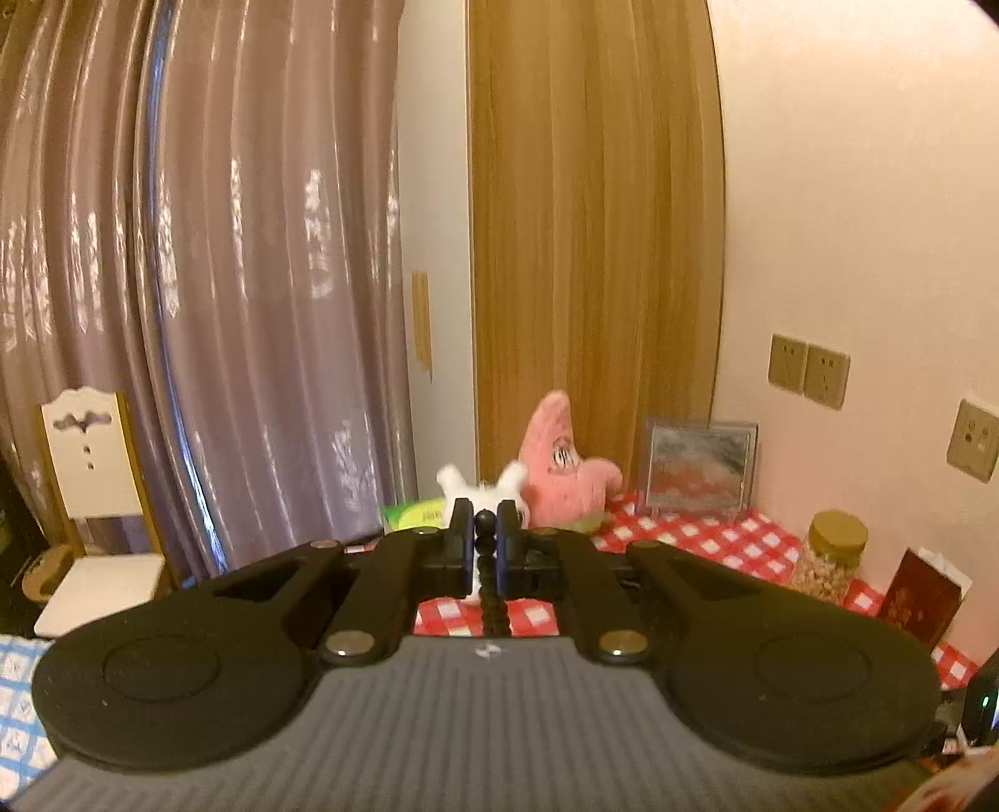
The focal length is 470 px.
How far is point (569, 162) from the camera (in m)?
0.643
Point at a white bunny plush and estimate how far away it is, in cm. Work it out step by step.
Location: (515, 478)
Edges: (444, 496), (520, 493)
Span in the image = sqrt((520 - 444)^2 + (496 - 493)^2) = 76 px
Real span: about 10.2 cm
Depth = focal length * real span / span in the image = 470 * 10.2 / 76 = 63.1 cm
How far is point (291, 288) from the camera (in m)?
1.360
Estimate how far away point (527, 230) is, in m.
0.656
